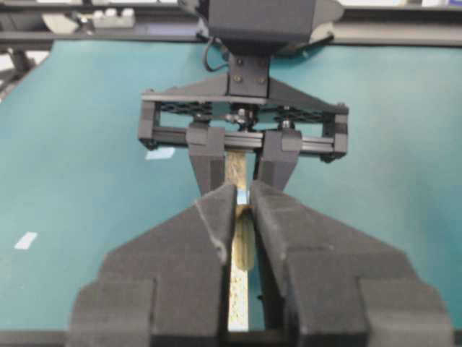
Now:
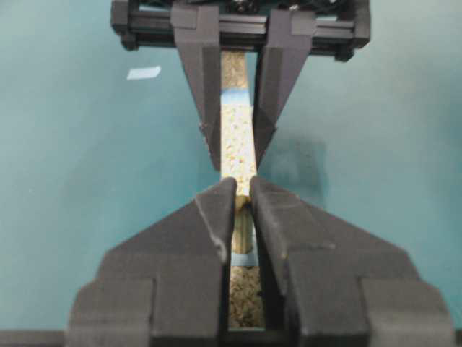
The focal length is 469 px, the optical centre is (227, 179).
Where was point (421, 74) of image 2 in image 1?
[388, 239]
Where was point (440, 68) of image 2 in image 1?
[403, 234]
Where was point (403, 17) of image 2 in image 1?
[376, 189]
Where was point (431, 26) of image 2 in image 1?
[398, 197]
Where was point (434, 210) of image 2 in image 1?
out of view
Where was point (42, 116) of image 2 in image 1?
[87, 265]
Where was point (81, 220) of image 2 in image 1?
out of view
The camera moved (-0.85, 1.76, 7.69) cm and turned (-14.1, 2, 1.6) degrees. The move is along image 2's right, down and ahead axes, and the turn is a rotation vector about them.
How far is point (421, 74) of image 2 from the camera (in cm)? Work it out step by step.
Match in image 1: (388, 239)
Lens distortion: small
Corrected for the turn = (388, 239) rotated by (14.1, -2, -1.6) degrees = (370, 119)
Parallax in x = 370 - 421 = -51 px
Pixels from centre = 370 - 227 = 143 px
Depth = (focal length * move right - pixels from centre * move ahead) / parallax = (469 * (-0.85) - 143 * 7.69) / (-51) = (-398.65 - 1099.67) / (-51) = -1498.32 / (-51) = 29.4 cm
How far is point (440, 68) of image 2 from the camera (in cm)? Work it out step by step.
Match in image 1: (403, 234)
Lens distortion: small
Corrected for the turn = (403, 234) rotated by (14.1, -2, -1.6) degrees = (385, 113)
Parallax in x = 385 - 440 = -55 px
Pixels from centre = 385 - 227 = 158 px
Depth = (focal length * move right - pixels from centre * move ahead) / parallax = (469 * (-0.85) - 158 * 7.69) / (-55) = (-398.65 - 1215.02) / (-55) = -1613.67 / (-55) = 29.3 cm
